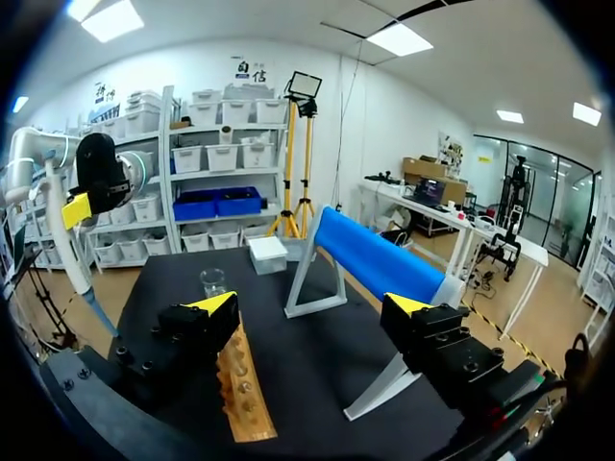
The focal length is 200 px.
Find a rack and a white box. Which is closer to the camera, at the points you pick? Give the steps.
Rack: pixel (245, 387), depth ≈ 20.1 cm
White box: pixel (267, 254), depth ≈ 60.9 cm
Comparison: 20.1 < 60.9
Answer: rack
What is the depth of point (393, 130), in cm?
279.3
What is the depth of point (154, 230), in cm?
175.8
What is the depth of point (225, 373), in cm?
27.0
